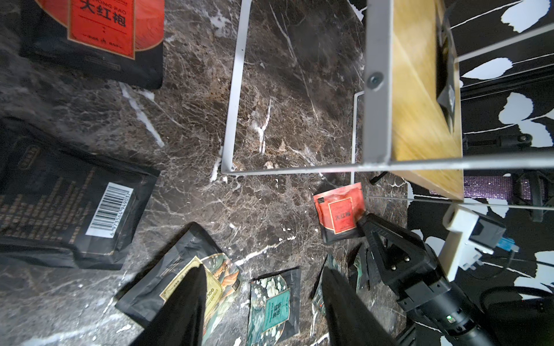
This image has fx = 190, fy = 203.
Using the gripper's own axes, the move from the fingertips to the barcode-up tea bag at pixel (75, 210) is 0.132 m to the left, 0.006 m up and 0.042 m forward.
